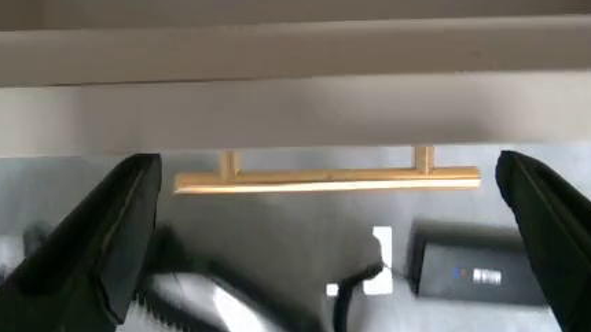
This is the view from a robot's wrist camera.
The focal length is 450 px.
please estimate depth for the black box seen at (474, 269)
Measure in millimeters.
about 621 millimeters
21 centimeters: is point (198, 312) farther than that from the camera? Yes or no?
yes
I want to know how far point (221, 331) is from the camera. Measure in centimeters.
about 44.6 centimeters
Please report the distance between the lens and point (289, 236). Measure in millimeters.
about 693 millimeters
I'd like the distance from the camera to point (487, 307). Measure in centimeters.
about 66.0 centimeters
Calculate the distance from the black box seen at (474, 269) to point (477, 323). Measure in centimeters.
about 10.3 centimeters
